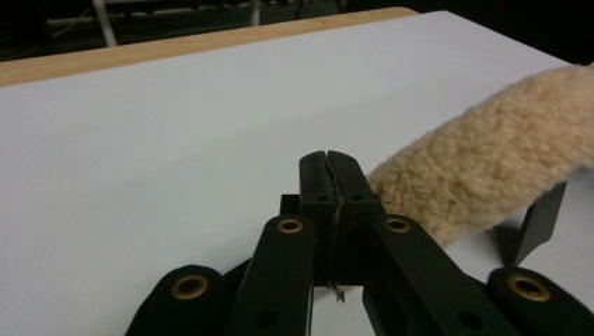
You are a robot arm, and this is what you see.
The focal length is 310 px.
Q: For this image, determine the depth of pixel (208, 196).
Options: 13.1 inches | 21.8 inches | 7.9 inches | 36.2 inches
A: 7.9 inches
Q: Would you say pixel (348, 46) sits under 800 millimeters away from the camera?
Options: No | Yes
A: Yes
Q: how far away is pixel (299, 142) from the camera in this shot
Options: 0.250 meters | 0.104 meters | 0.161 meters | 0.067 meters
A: 0.250 meters
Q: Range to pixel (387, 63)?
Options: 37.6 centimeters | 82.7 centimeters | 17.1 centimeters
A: 37.6 centimeters
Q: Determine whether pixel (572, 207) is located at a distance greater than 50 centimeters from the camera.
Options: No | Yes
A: No
